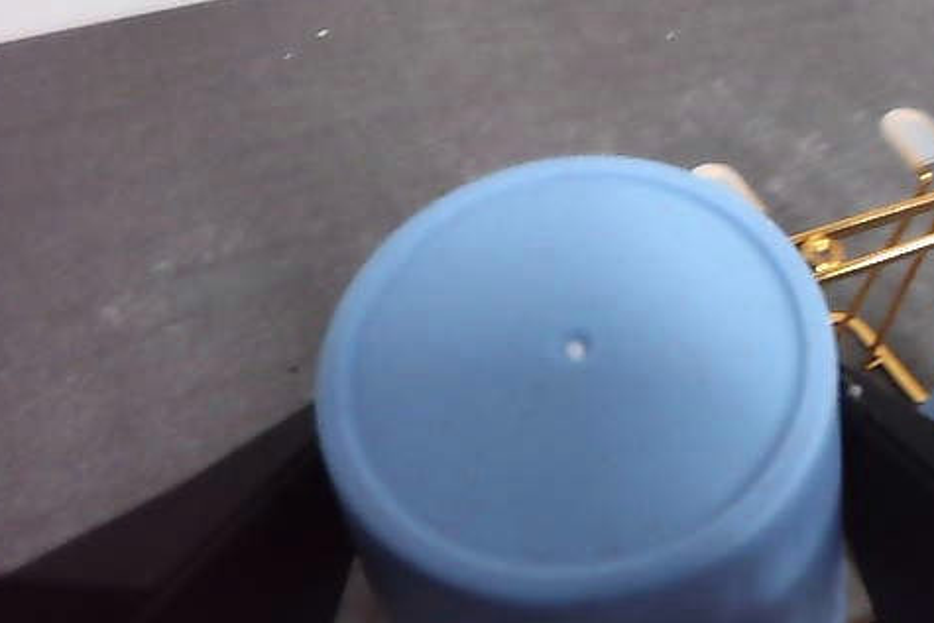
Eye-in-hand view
Question: How much left-right adjustment before the fingers are lined up with the blue ribbed plastic cup near [579, 427], in meters? Count right as positive.
Answer: -0.002

Question: What's the depth of the blue ribbed plastic cup near [579, 427] in this frame, in meters?
Answer: 0.088

